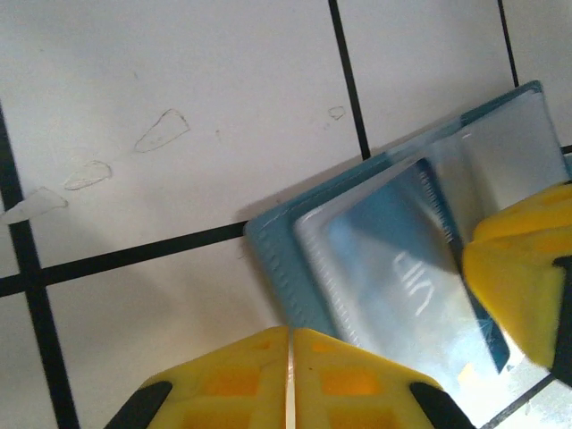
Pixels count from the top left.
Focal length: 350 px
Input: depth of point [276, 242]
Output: ~100 mm
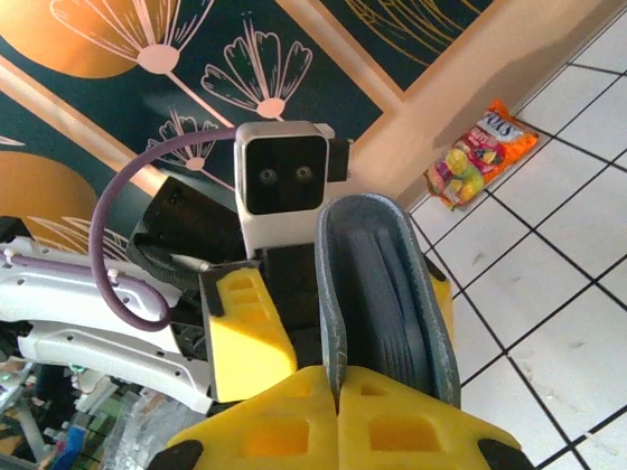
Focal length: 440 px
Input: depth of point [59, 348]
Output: ~419 mm
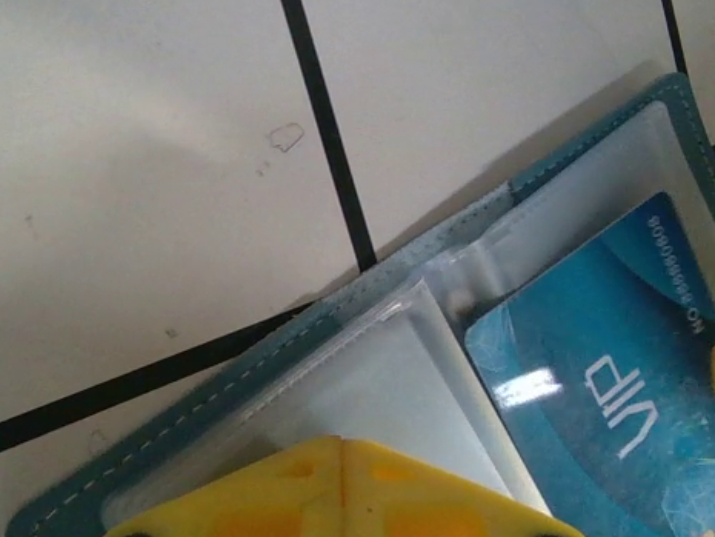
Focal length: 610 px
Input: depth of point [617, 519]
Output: ~122 mm
